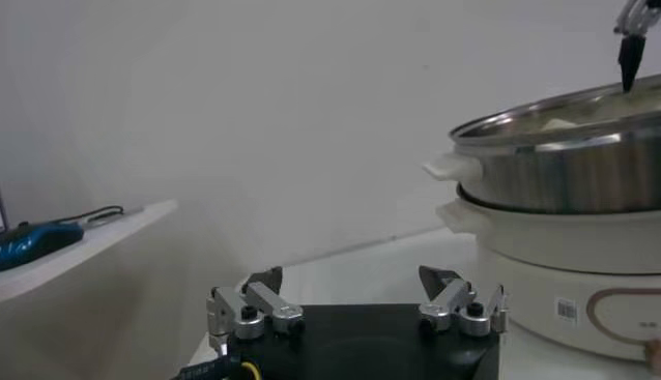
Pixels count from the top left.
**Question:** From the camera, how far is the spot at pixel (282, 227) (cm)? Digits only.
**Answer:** 72.8

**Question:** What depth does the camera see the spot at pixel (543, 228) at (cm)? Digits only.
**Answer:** 30.1

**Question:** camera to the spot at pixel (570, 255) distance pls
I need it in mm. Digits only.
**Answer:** 292

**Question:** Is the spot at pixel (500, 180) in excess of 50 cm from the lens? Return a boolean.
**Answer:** false

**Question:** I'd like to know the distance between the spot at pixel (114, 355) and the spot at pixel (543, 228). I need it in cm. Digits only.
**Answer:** 94.0

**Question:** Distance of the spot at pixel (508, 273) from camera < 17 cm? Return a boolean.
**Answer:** false

